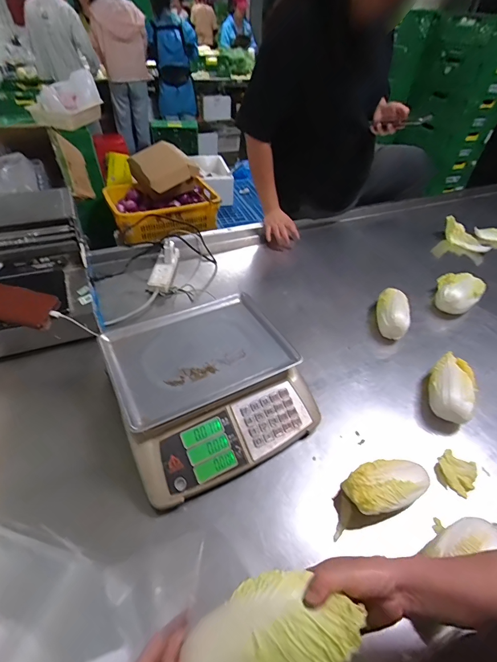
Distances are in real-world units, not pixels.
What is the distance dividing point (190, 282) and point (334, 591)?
0.891 metres

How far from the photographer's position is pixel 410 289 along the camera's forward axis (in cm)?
101.4

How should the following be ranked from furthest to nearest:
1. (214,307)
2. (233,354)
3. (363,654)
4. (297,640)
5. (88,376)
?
(88,376) → (214,307) → (233,354) → (363,654) → (297,640)

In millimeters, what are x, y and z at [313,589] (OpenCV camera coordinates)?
(67, 267, 345)

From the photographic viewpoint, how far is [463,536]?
48.2 cm

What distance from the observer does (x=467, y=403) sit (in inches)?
26.13

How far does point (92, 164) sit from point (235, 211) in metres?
1.204

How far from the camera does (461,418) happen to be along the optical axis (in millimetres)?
657

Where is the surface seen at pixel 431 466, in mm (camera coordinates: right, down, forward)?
(347, 259, 635)

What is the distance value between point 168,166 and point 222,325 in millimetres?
1489

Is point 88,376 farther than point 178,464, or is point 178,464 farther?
point 88,376

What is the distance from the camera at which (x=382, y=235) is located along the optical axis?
1281 millimetres

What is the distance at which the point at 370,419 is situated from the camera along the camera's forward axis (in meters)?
0.688

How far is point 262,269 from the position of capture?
102.4 centimetres

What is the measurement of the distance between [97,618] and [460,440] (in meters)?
0.692

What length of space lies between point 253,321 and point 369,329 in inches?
14.02

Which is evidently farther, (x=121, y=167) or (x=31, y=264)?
(x=121, y=167)

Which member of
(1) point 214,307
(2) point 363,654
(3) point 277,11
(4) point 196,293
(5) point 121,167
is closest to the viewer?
(2) point 363,654

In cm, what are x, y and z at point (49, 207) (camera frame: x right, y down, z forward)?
(-52.3, -32.4, 87.7)

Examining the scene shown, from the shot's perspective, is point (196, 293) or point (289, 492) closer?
point (289, 492)

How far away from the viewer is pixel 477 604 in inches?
13.05

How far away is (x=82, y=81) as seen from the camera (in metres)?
1.815

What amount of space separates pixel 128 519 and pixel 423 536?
484mm
